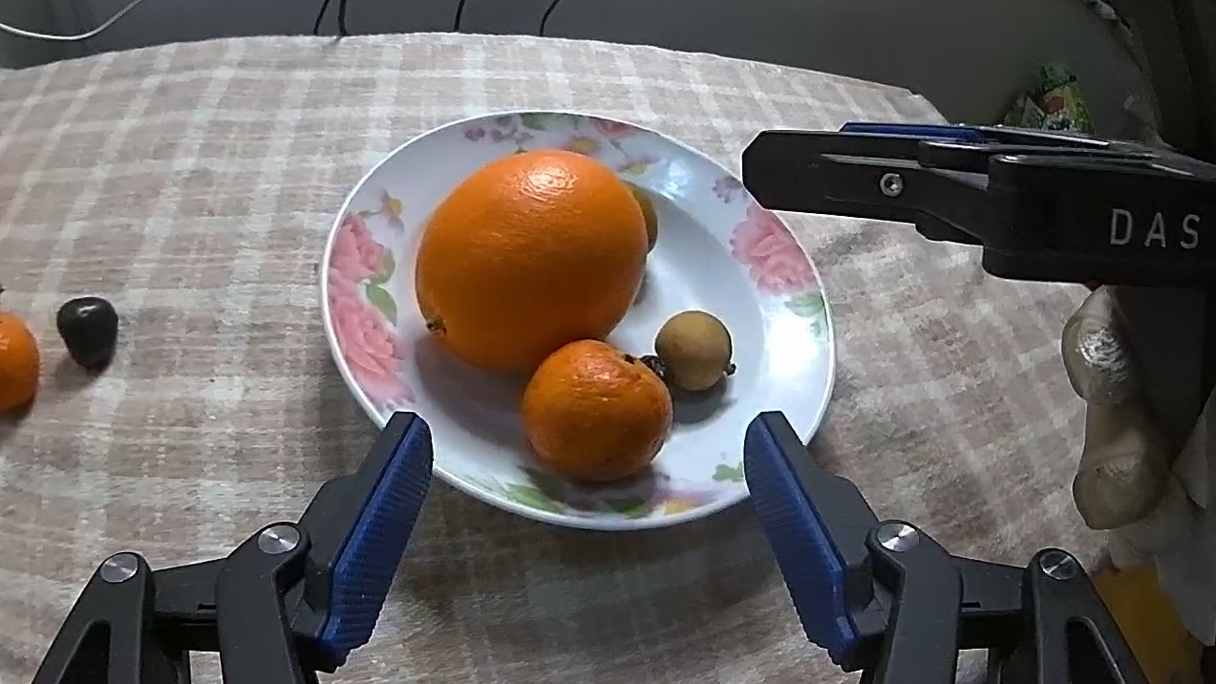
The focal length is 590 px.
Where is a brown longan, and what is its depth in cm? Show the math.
Pixel: (694, 352)
Endpoints: (681, 312), (711, 389)
Apparent size = √((711 − 681)² + (389 − 312)²) = 83 px
Physical size ≈ 2.7 cm
Depth = focal length × physical size / apparent size = 590 × 2.7 / 83 = 19.2 cm
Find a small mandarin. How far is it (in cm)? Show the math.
Pixel: (595, 410)
Endpoints: (526, 383), (662, 445)
Apparent size = √((662 − 526)² + (445 − 383)²) = 149 px
Physical size ≈ 3.9 cm
Depth = focal length × physical size / apparent size = 590 × 3.9 / 149 = 15.4 cm
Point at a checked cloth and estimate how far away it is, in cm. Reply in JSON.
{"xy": [169, 170], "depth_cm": 22.1}
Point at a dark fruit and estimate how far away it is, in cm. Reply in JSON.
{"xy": [90, 331], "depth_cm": 15.0}
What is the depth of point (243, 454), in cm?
15.5
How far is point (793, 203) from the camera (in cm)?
12.9
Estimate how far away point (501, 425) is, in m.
0.169
